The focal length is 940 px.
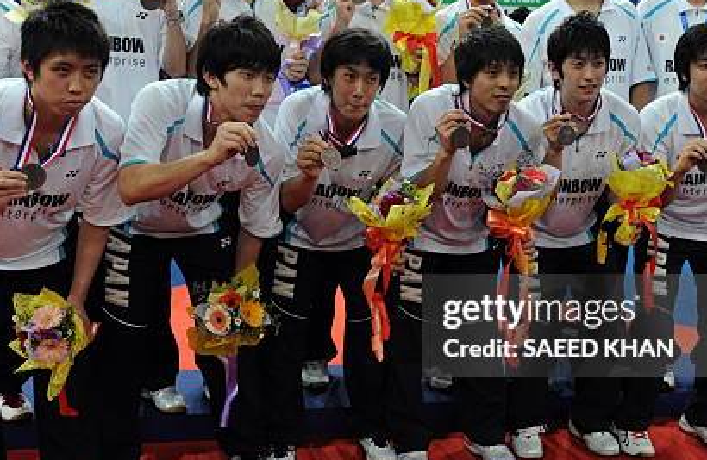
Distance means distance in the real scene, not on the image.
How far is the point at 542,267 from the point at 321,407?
0.99 meters

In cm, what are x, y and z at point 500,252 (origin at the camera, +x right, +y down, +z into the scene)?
(54, 8, 346)

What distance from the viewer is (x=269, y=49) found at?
281cm

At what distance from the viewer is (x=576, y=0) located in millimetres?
4134

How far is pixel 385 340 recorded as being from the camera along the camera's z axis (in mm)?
3243

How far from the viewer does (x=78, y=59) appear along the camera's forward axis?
8.34 feet

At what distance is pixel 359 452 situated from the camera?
3.53m

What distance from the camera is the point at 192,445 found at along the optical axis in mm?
3535

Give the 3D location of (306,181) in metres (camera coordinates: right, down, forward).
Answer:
(-0.16, -0.16, 3.07)

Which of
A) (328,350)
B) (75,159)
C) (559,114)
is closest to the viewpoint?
(75,159)

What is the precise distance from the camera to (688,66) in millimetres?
3371

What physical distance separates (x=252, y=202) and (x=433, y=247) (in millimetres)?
676

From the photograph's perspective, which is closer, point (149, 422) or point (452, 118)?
point (452, 118)

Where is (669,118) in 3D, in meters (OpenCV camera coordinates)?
(1.15, -0.41, 3.43)

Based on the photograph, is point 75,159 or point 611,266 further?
point 611,266

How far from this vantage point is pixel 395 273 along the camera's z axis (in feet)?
10.8

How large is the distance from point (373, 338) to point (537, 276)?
28.9 inches

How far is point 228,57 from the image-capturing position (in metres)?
2.79

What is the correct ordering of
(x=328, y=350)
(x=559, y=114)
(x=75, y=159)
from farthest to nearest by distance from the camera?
(x=328, y=350), (x=559, y=114), (x=75, y=159)

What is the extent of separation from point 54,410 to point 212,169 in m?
0.88

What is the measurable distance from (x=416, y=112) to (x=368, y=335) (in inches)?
32.8

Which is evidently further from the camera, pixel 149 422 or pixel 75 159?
pixel 149 422

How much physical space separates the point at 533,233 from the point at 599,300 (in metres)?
0.39
